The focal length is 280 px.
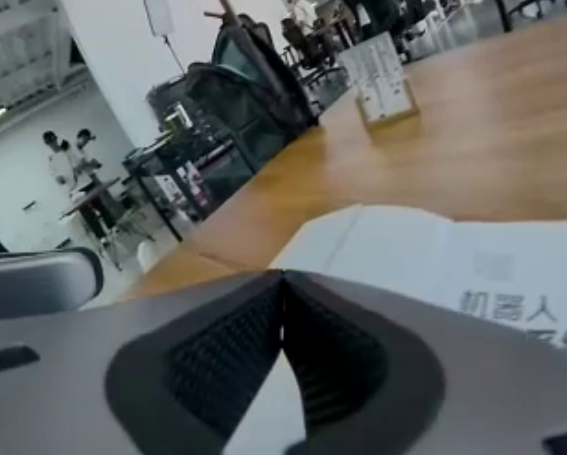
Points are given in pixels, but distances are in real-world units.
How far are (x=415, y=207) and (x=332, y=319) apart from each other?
213mm

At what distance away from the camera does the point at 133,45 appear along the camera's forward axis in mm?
2346

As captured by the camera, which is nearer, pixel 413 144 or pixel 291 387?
pixel 291 387

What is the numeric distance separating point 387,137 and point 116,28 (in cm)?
323.8

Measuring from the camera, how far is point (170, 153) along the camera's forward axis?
1.332 meters

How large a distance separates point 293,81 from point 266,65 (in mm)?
94

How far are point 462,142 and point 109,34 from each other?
10.821 feet

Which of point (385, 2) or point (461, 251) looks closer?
point (461, 251)

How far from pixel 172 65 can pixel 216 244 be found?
3.216m

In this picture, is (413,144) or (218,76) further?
(218,76)

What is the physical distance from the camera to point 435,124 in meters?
0.350

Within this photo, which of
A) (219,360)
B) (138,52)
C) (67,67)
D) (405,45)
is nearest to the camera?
(219,360)

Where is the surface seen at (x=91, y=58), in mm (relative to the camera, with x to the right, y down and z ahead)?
(-1923, -1512, 2029)

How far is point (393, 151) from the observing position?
358 mm

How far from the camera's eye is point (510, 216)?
0.188 m

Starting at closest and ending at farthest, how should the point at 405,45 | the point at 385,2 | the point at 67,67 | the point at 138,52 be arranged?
the point at 385,2 < the point at 405,45 < the point at 138,52 < the point at 67,67

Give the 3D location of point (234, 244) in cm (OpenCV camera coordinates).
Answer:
(-6.6, 2.4, 38.5)

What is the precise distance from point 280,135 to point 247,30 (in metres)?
0.335

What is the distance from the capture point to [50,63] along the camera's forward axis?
3.092 m

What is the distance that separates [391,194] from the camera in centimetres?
29.6

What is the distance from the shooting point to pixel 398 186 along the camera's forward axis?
298 mm

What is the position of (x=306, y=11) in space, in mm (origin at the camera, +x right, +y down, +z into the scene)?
(371, -3254, 3387)

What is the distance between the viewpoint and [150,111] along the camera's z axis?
102.06 inches
